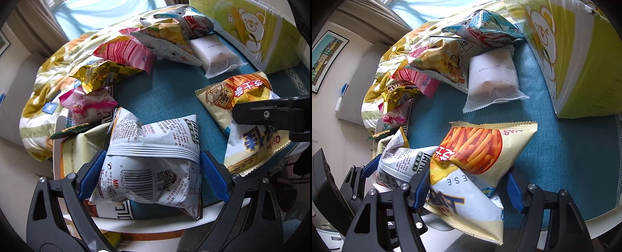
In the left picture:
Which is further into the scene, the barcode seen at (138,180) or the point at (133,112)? the point at (133,112)
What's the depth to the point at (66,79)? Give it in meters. around 0.626 m
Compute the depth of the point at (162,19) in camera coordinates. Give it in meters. around 0.146 m
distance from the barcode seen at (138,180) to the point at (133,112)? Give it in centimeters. around 11.5 cm
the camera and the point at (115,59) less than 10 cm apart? no
